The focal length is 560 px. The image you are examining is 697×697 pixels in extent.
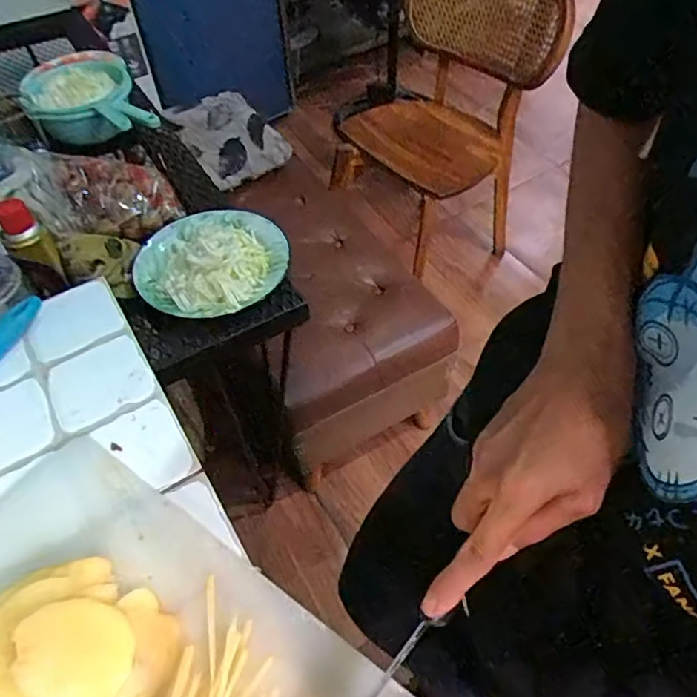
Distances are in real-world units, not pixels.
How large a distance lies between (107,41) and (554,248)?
157.1 cm

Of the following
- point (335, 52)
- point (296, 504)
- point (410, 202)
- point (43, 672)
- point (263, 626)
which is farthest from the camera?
point (335, 52)

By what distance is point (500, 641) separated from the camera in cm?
38.1

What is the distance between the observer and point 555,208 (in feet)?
6.937

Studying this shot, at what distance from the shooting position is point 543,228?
2.064m

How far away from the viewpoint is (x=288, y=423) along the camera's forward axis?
3.572 feet

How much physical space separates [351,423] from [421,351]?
0.216 meters

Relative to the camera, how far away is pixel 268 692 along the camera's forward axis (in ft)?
1.071

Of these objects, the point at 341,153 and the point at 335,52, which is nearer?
the point at 341,153

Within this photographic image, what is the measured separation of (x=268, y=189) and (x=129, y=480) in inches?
46.02

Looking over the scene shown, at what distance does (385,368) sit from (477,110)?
1.471 m

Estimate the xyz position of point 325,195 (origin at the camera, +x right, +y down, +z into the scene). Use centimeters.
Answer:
(-7.1, -46.3, 168.7)

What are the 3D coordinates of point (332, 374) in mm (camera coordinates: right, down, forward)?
(-31, 50, 1092)

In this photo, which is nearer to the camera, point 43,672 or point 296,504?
point 43,672

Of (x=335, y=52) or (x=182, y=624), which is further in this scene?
(x=335, y=52)

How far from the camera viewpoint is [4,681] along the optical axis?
29.5cm

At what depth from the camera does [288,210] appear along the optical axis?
59.90 inches

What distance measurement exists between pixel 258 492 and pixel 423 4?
4.508 feet

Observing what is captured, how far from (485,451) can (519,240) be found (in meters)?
1.864

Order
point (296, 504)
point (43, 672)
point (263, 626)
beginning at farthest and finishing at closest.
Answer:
1. point (296, 504)
2. point (263, 626)
3. point (43, 672)

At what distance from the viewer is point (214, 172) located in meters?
1.332

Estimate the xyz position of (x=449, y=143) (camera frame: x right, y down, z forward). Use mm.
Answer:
(268, -543, 1476)

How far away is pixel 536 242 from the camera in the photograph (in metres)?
2.042
